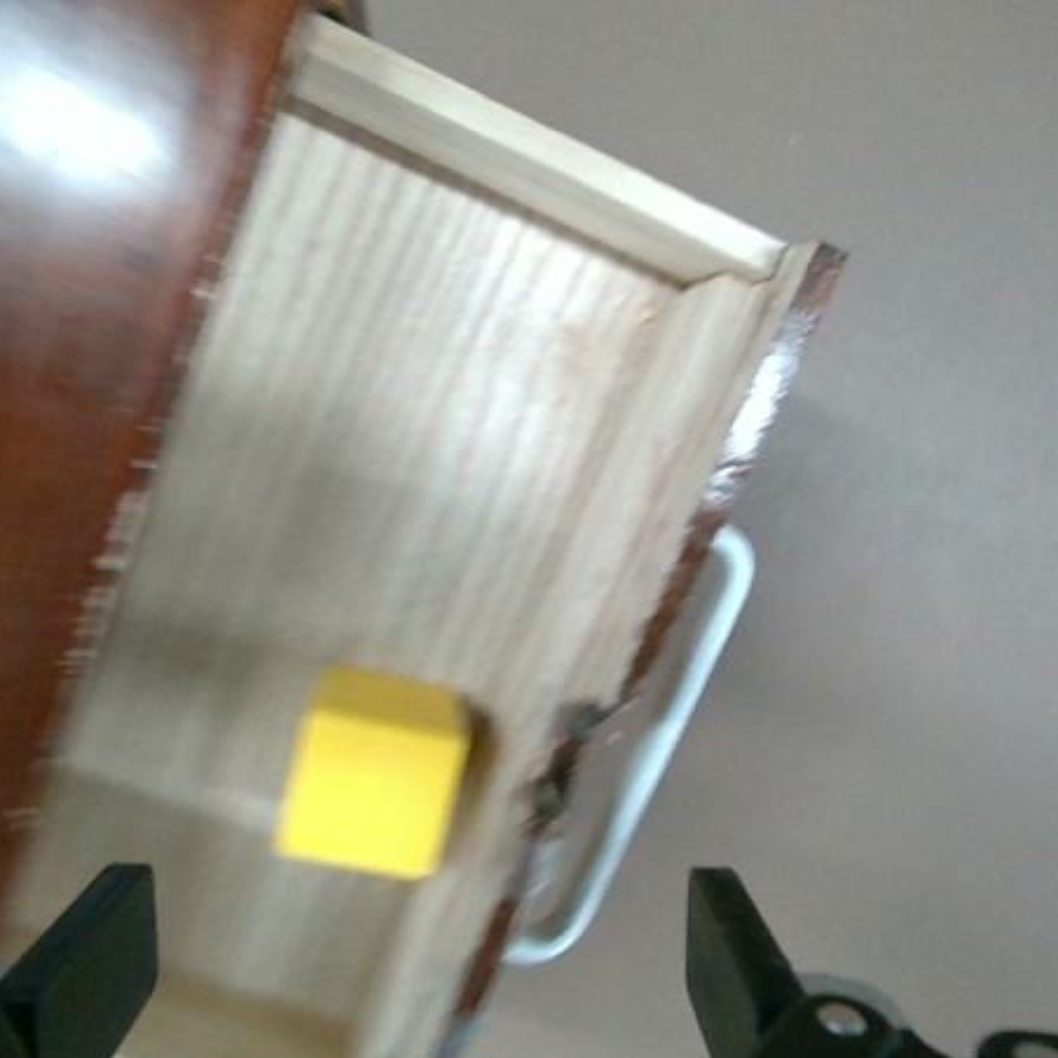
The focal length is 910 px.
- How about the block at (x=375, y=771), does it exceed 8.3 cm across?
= nope
